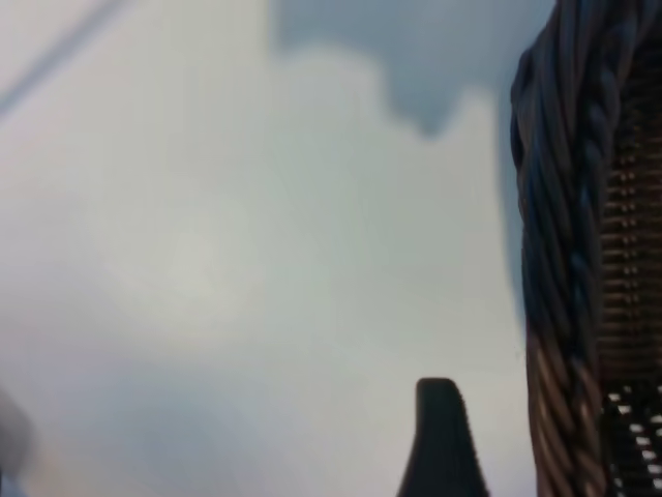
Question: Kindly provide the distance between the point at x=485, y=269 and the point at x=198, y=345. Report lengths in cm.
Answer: 8.9

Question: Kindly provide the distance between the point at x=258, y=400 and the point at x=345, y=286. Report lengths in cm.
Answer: 4.6

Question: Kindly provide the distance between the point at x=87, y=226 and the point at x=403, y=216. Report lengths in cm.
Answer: 9.0

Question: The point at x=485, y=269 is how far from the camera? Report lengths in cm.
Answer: 15.9

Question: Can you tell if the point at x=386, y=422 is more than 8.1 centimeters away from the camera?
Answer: yes

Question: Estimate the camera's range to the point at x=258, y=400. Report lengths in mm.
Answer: 168

